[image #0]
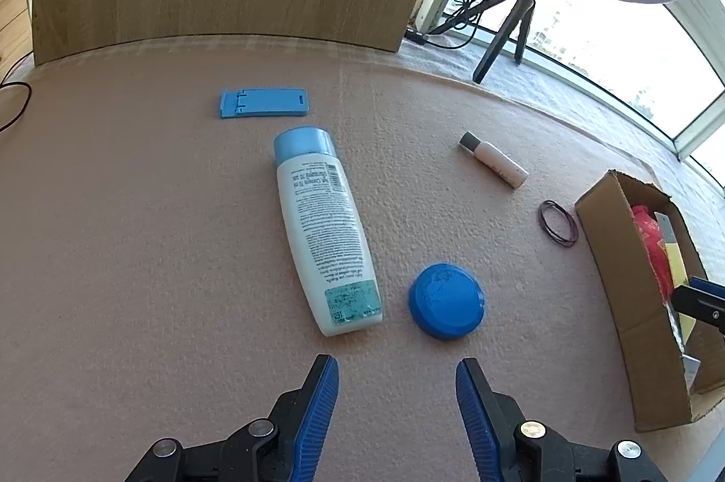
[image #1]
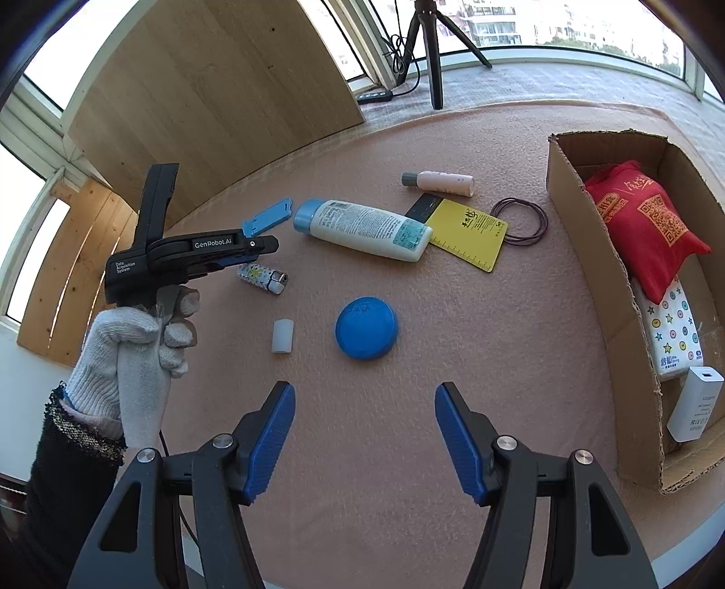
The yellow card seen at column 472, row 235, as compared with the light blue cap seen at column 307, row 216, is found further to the right in the image.
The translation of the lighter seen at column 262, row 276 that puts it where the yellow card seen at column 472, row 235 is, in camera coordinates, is 0.20 m to the right, 0.02 m up and 0.07 m back.
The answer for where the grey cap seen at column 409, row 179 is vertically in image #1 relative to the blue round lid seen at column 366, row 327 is up.
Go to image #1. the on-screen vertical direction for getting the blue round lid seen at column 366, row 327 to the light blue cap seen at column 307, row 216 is up
